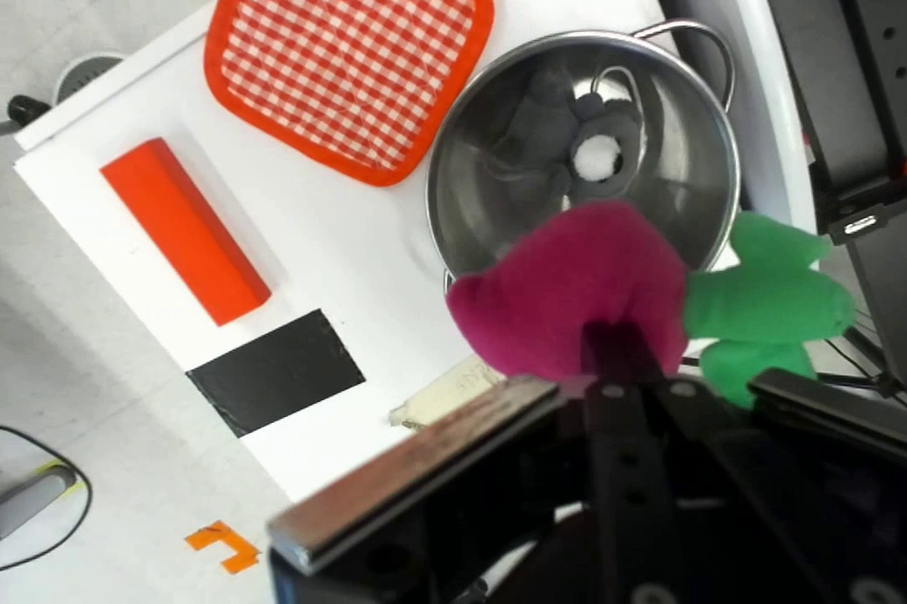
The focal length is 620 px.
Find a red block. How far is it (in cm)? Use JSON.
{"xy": [186, 234], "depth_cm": 29.9}
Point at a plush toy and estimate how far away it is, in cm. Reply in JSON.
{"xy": [559, 280], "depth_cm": 16.3}
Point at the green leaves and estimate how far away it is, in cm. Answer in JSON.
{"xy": [766, 303], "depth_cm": 16.4}
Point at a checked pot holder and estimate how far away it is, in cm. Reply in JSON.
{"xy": [355, 80], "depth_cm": 28.2}
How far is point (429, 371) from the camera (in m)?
0.343
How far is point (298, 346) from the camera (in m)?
0.337
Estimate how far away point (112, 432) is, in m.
1.453
